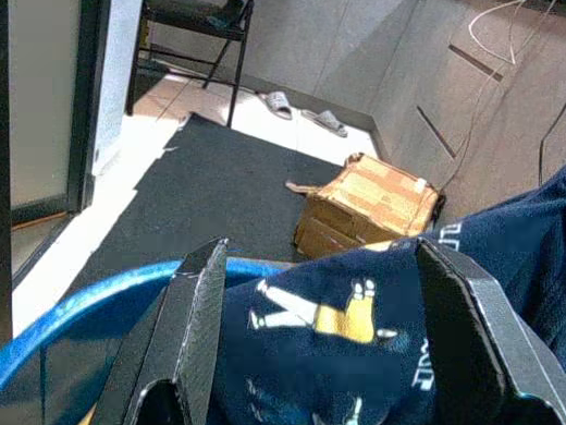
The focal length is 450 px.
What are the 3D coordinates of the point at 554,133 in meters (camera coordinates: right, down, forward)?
(0.560, -0.163, 0.936)

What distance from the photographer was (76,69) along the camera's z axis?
856 mm

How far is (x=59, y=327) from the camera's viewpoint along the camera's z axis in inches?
8.93

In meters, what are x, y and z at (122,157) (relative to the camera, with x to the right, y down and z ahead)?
(-0.462, -0.157, 1.256)

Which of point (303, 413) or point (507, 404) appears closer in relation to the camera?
point (507, 404)

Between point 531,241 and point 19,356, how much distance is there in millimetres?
253

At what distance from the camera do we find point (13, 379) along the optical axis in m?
0.203

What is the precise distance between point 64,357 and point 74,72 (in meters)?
0.764

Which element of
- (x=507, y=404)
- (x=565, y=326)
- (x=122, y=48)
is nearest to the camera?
(x=507, y=404)

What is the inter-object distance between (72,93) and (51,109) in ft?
0.172

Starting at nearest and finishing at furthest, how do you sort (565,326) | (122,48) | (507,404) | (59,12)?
(507,404)
(565,326)
(59,12)
(122,48)

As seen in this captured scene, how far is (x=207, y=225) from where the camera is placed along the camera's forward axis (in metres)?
1.137

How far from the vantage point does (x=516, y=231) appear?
0.224 meters

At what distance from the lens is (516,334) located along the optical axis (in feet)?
0.254

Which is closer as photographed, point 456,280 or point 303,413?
point 456,280

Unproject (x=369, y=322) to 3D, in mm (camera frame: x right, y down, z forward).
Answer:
(44, 56, 233)

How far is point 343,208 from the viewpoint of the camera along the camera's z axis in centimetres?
106.9

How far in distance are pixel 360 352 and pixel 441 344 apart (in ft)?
0.467

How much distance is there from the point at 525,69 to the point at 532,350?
3.955 feet

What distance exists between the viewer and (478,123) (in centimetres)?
121.8

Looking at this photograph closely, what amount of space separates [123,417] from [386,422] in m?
0.196

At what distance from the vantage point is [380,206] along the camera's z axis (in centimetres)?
112.1

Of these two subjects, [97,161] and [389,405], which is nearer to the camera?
[389,405]
